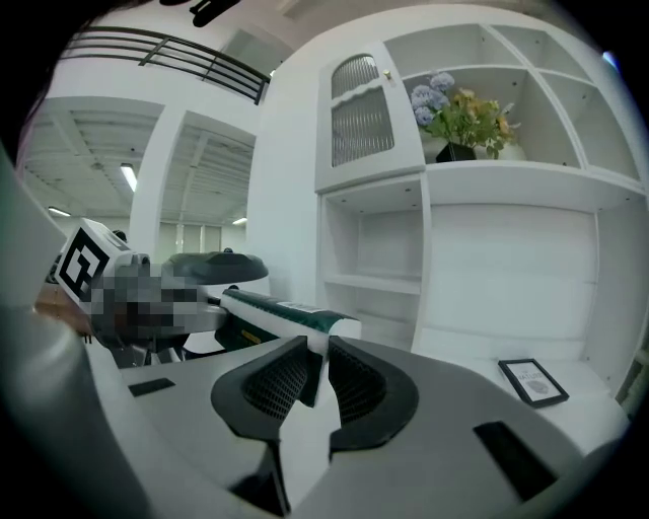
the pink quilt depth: Not in the image.
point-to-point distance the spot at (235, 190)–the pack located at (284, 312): 3812 mm.
